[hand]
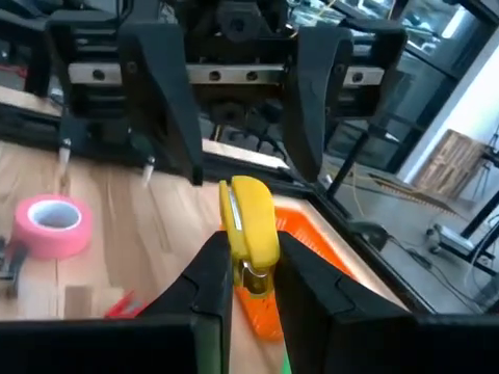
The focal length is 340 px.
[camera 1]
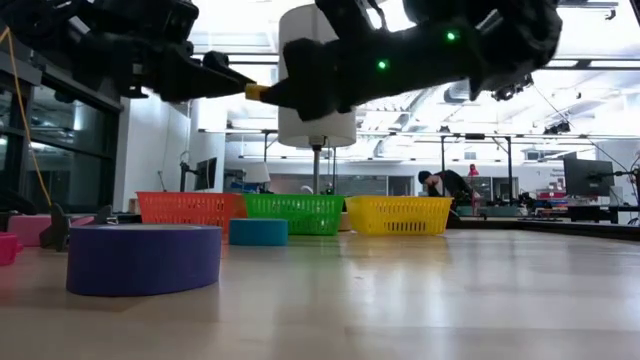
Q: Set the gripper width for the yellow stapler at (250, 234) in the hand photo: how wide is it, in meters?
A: 0.014 m.
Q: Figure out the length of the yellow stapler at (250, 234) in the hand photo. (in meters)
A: 0.037 m.
